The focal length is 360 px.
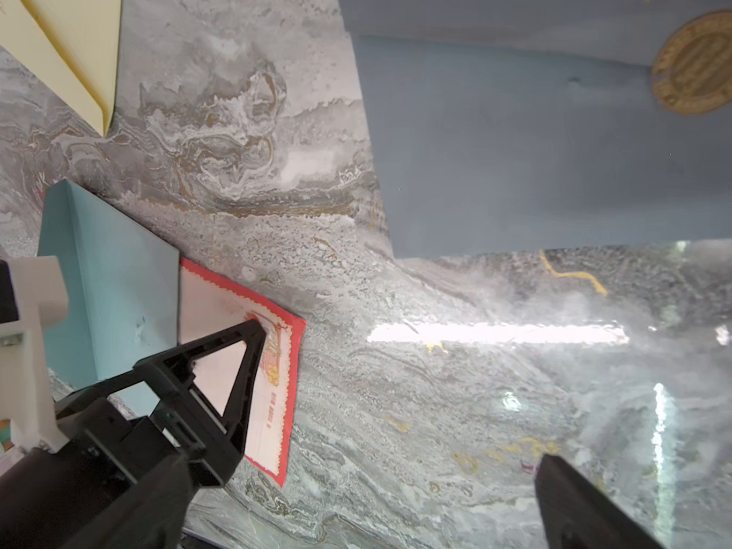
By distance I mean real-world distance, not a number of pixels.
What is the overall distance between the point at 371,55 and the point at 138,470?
0.196 meters

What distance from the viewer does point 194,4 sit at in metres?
0.169

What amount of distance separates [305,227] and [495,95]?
0.350 ft

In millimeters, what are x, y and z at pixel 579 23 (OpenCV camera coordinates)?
(68, -75, 116)

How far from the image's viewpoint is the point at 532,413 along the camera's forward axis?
0.180 metres

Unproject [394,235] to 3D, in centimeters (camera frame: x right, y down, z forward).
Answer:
(1.4, -1.8, 17.3)

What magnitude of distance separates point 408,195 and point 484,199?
0.107 feet

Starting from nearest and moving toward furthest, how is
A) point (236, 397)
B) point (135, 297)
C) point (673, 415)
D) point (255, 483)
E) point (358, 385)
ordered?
1. point (673, 415)
2. point (236, 397)
3. point (358, 385)
4. point (135, 297)
5. point (255, 483)

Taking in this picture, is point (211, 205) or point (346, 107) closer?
point (346, 107)

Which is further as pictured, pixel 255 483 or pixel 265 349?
pixel 255 483

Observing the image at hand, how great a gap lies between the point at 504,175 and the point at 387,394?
13.3cm

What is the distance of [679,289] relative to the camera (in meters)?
0.134

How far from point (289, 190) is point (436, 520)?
21.9cm

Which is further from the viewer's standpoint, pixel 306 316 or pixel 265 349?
pixel 265 349

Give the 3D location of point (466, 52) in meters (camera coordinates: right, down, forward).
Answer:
(0.037, -0.076, 0.132)

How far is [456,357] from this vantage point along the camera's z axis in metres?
0.186

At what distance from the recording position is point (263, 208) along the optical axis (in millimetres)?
200

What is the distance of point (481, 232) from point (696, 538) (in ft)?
0.546

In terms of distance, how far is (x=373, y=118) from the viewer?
156 millimetres

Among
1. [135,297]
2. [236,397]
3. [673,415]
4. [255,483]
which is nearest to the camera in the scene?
[673,415]

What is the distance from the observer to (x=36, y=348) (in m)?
0.169

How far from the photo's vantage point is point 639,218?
131mm

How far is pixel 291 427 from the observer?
27.0cm
